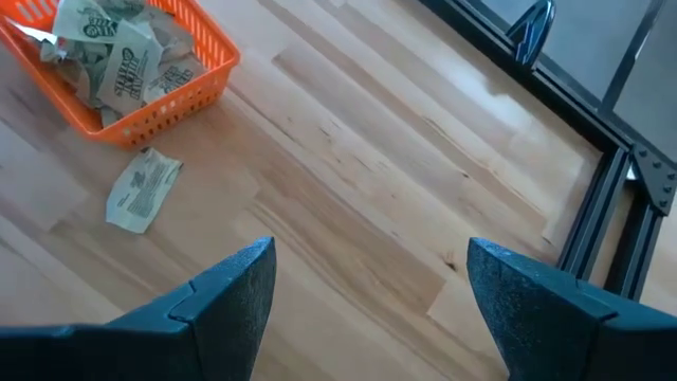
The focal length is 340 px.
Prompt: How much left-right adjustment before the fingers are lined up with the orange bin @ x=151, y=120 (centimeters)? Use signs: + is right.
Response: -14.3

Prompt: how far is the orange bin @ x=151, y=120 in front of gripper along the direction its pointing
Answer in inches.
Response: 5.5

